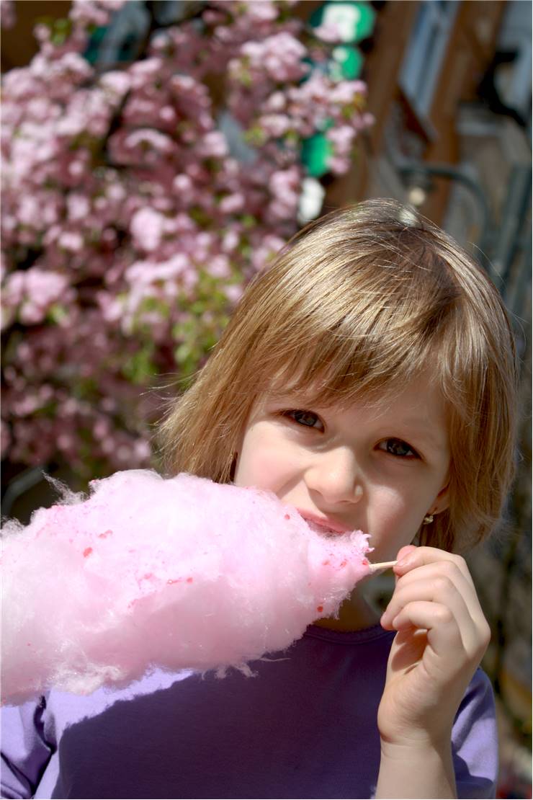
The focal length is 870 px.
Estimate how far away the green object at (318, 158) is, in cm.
669.9
